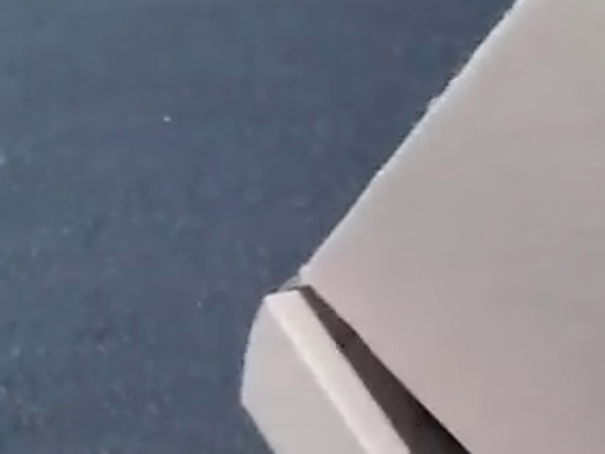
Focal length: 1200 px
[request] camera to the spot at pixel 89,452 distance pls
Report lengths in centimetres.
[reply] 27.3 centimetres
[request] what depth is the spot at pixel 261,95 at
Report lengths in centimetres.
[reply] 31.1 centimetres
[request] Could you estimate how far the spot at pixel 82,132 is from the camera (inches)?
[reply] 11.9 inches
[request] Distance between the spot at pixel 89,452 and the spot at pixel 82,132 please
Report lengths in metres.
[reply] 0.083 metres
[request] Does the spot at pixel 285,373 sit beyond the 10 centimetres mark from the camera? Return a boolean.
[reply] true
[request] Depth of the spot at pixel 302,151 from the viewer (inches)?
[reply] 12.1 inches
